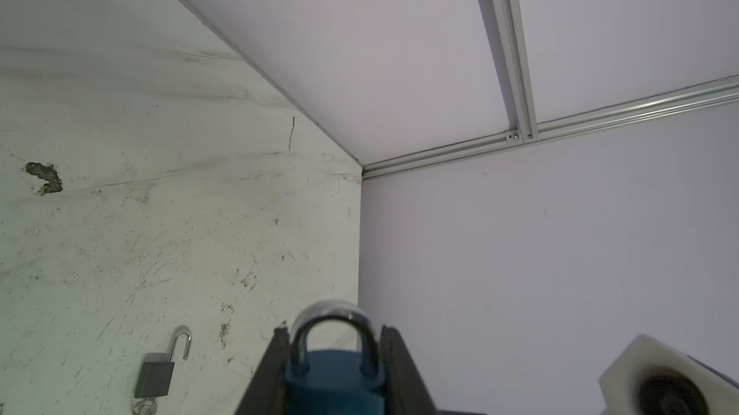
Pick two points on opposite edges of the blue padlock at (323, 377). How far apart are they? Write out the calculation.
Physical size ≈ 2.4 cm
Edges: (285, 377), (384, 379)
Apparent size = √((384 − 285)² + (379 − 377)²) = 99 px
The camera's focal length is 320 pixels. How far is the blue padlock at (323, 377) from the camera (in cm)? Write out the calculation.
Depth = focal length × physical size ÷ apparent size = 320 × 2.4 ÷ 99 = 7.8 cm
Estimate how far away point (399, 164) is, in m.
0.83
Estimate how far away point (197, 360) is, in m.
0.38
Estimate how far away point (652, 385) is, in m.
0.12
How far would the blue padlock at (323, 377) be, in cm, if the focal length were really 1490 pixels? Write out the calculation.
Depth = focal length × physical size ÷ apparent size = 1490 × 2.4 ÷ 99 = 36.1 cm
